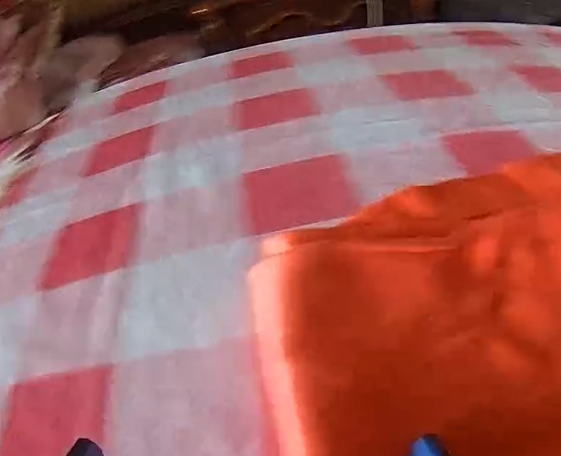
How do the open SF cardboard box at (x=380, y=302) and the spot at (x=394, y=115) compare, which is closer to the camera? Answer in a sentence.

No open SF cardboard box in view, so I can't say.

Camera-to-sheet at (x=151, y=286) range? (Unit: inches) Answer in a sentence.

It's roughly 7.2 inches from the lens.

